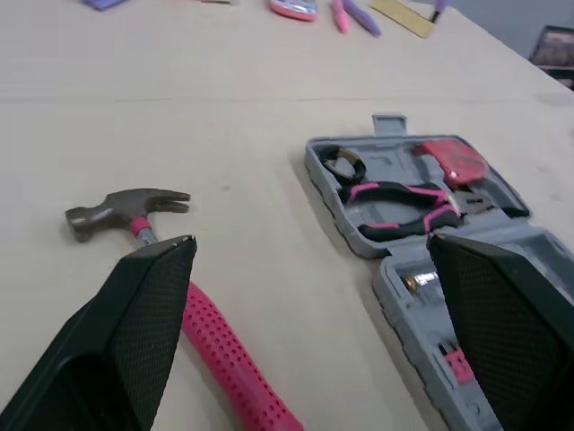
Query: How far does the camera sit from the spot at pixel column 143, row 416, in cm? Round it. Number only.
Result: 7
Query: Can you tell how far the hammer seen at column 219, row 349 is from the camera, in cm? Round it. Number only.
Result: 18
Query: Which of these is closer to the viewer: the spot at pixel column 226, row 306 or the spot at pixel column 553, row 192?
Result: spot at pixel column 226, row 306
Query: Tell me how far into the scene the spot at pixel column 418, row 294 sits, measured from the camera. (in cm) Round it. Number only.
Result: 24
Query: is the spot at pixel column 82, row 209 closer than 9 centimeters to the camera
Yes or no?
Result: No.
